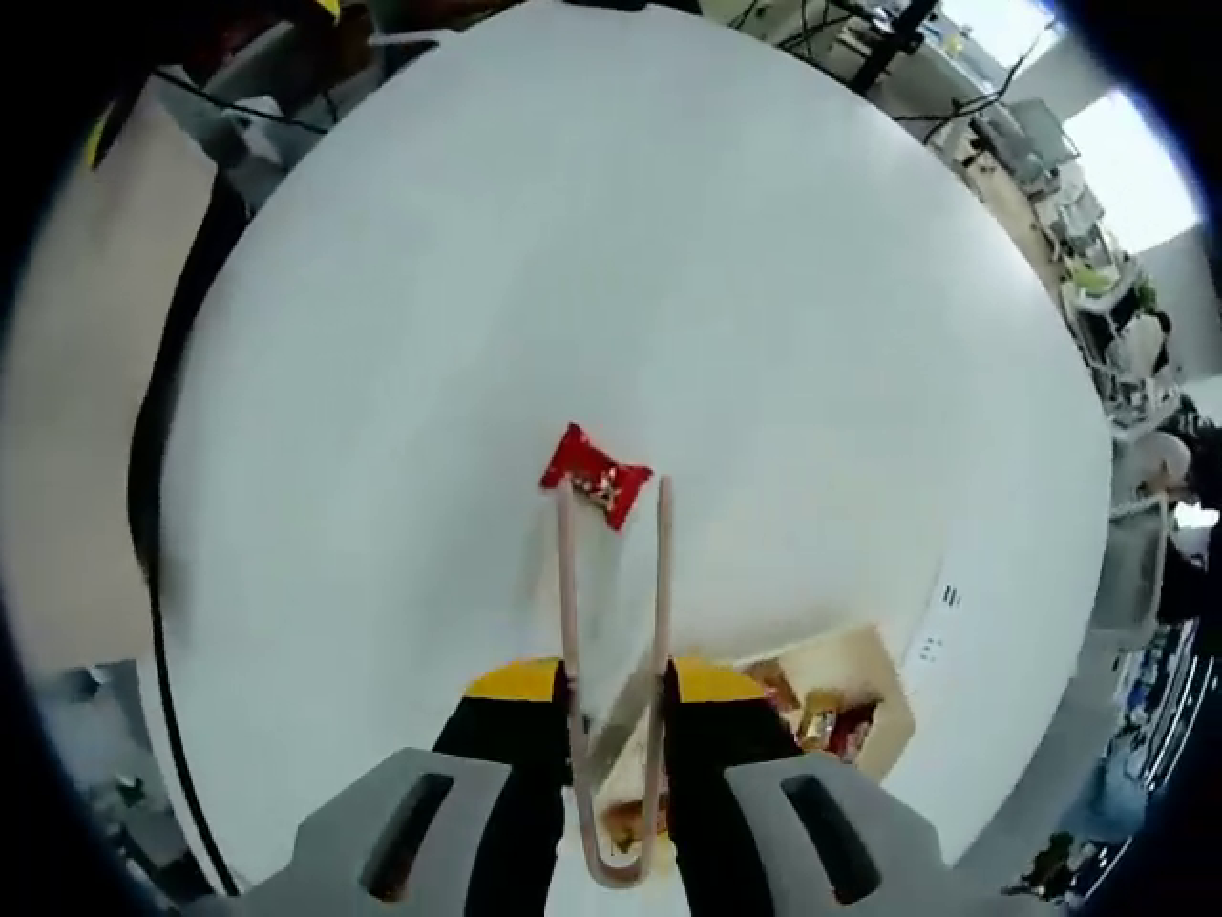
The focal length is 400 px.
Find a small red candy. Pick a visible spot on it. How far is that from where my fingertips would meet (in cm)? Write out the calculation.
Where the fingertips would meet: at (651, 635), depth: about 12.8 cm
Small red candy: at (608, 482), depth: about 17.3 cm
Forward = object depth - fingertip depth = 17.3 - 12.8 = 4.5 cm
Right of the fingertips: about -1.6 cm
Down from the fingertips: about -5.1 cm
Straight-line distance = sqrt(forward^2 + right^2 + down^2) = sqrt(4.5^2 + (-1.6)^2 + (-5.1)^2) = 7.0 cm
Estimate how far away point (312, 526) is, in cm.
16.5
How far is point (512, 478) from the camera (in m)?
0.180
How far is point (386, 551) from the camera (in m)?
0.170
